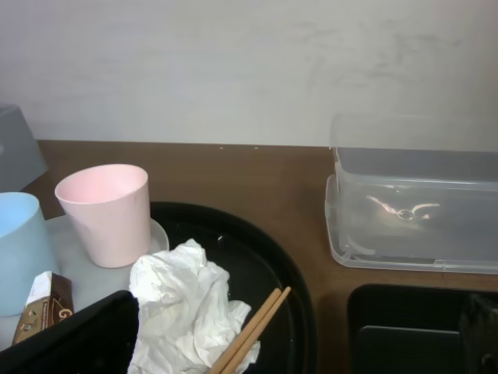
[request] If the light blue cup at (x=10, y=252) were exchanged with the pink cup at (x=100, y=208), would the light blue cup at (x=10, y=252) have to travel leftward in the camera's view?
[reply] No
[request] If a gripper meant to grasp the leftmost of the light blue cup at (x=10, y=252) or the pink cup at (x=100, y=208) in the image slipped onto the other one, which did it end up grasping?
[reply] The pink cup
